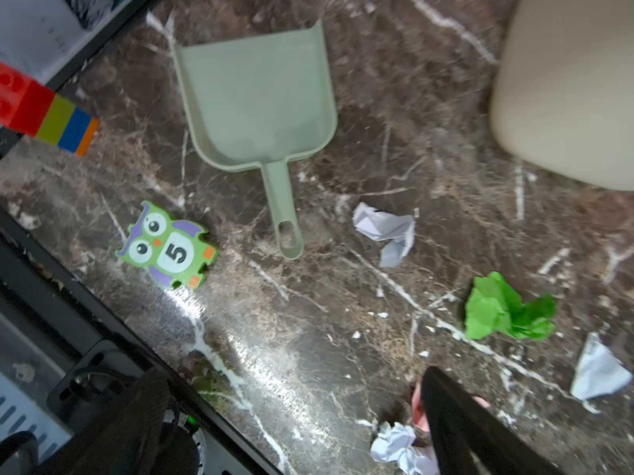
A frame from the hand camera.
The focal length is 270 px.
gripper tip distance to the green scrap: 0.248 metres
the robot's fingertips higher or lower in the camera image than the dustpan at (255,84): Lower
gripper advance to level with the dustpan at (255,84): 0.208 metres
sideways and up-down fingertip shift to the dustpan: Left 0.029 metres, up 0.089 metres
